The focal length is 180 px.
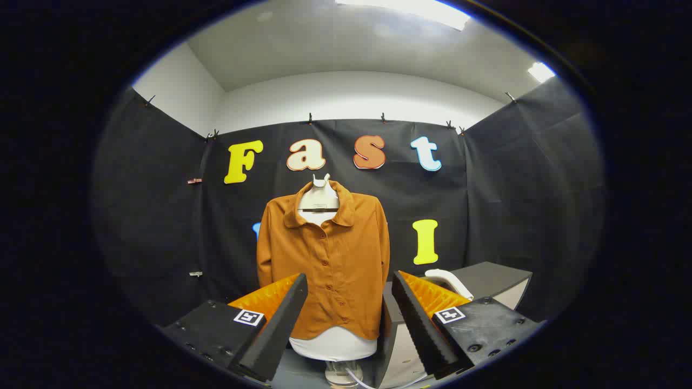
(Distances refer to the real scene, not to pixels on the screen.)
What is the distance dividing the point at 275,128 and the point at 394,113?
890 mm

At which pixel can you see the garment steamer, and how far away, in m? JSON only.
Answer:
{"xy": [448, 281], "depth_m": 0.468}

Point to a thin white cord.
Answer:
[353, 376]

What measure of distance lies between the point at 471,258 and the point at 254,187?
4.953 feet

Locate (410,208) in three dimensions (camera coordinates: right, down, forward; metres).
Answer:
(0.365, 0.044, 1.025)

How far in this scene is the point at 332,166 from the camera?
40.57 inches

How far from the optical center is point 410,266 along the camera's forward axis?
967mm

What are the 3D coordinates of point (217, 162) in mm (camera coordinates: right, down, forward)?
(-937, -322, 967)

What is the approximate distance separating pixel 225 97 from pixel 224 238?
1593mm

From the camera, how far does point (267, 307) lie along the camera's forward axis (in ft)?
0.272

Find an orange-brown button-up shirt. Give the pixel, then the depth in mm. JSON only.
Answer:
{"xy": [330, 264], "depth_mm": 501}

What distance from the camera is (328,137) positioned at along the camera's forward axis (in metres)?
1.073

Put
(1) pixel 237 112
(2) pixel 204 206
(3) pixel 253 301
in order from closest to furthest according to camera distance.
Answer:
(3) pixel 253 301 < (2) pixel 204 206 < (1) pixel 237 112

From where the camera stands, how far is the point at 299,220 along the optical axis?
516mm

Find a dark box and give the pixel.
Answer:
(494, 279)

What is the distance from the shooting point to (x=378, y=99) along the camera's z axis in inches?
46.81

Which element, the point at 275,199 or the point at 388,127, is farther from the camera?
the point at 388,127

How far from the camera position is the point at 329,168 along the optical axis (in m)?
1.026

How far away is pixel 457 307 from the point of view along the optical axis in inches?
2.61

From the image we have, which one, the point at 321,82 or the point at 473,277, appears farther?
the point at 321,82

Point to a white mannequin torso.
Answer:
[335,343]

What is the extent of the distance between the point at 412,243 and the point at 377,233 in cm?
55.8
